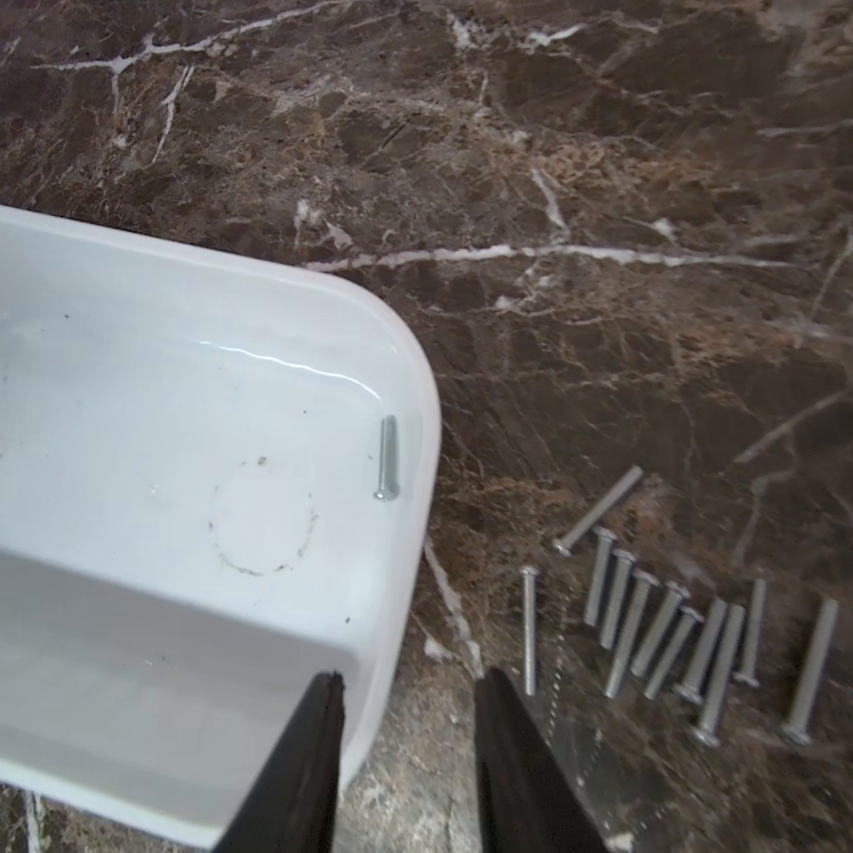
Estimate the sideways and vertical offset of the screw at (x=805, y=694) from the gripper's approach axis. 128 millimeters to the right, then 51 millimeters down
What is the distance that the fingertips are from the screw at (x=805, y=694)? 143 millimeters
